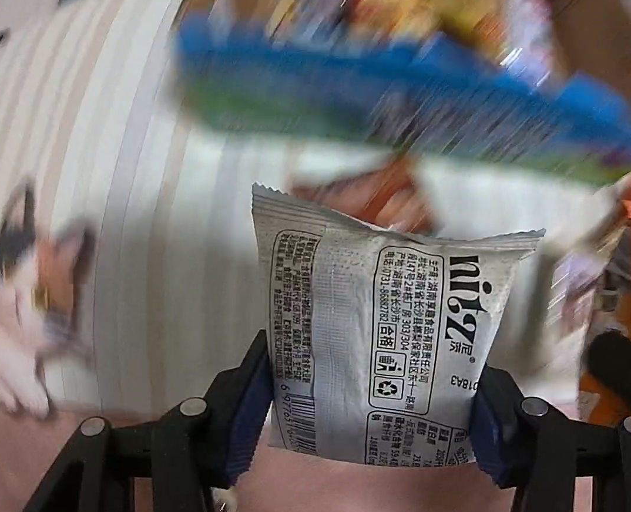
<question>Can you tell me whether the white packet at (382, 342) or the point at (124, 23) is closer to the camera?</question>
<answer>the white packet at (382, 342)</answer>
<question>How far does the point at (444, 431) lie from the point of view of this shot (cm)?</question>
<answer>9.2 cm</answer>
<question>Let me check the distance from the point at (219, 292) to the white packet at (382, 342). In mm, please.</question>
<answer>132 mm</answer>
